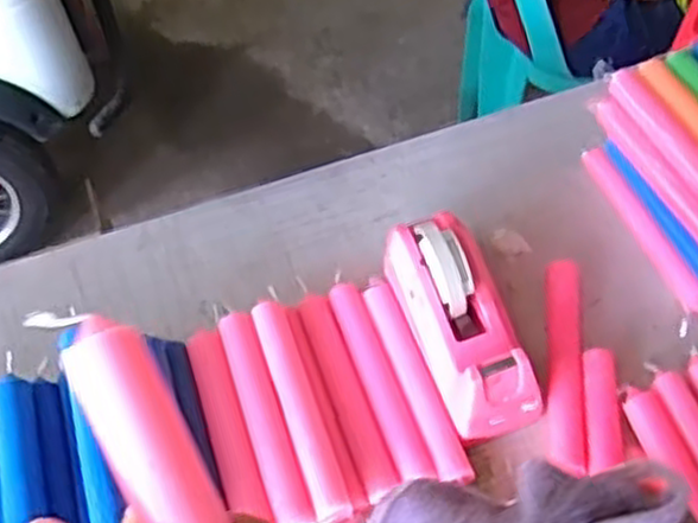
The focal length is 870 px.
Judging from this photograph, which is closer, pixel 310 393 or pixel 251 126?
pixel 310 393

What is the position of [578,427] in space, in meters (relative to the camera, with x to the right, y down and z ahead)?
(0.184, 0.133, 0.690)

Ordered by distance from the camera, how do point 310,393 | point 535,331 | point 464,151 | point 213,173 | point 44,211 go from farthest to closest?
1. point 213,173
2. point 44,211
3. point 464,151
4. point 535,331
5. point 310,393

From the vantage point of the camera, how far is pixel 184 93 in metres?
1.926

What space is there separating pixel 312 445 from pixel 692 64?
471 millimetres

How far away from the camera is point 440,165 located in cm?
88.6

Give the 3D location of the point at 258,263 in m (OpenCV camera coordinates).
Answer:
(-0.086, 0.002, 0.841)

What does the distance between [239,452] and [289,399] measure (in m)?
0.057

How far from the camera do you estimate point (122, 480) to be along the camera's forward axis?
33.0cm

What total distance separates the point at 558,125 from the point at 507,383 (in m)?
0.327

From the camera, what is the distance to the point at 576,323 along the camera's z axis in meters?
0.754

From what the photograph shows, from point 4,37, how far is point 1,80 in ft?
0.244

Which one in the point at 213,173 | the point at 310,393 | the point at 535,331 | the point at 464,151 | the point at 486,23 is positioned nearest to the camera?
the point at 310,393

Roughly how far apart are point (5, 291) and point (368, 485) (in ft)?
1.334

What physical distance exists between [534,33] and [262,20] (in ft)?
3.172

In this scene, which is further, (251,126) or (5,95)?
(251,126)

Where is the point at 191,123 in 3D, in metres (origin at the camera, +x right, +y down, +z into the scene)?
(-0.341, -0.301, 1.922)

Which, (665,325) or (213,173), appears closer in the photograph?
(665,325)

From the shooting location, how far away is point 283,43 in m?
2.095

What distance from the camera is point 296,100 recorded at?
6.275ft

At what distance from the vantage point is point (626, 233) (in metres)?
0.813

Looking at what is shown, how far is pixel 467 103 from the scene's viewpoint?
1.715 m

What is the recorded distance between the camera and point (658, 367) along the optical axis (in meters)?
0.727
